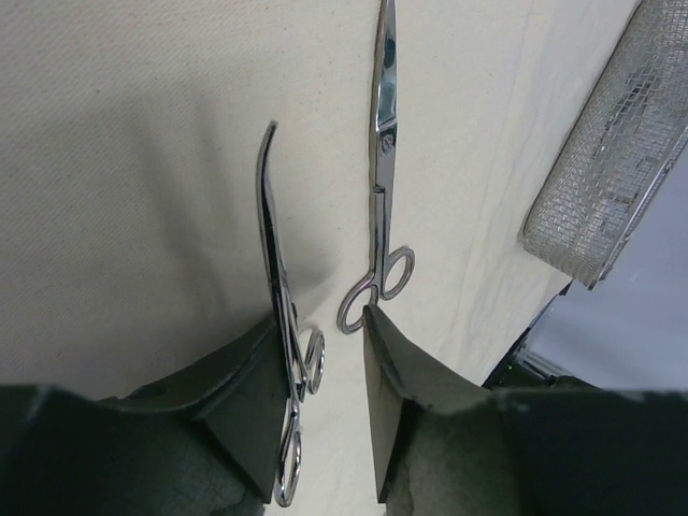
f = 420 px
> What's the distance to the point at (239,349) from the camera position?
Depth: 0.099 metres.
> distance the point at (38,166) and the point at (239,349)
About 0.054 metres apart.
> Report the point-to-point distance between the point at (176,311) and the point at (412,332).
The distance is about 0.175 metres.
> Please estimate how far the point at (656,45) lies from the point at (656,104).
They're about 0.044 metres apart.
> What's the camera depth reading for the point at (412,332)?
That's 0.259 metres.
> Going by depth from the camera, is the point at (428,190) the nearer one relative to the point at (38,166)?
no
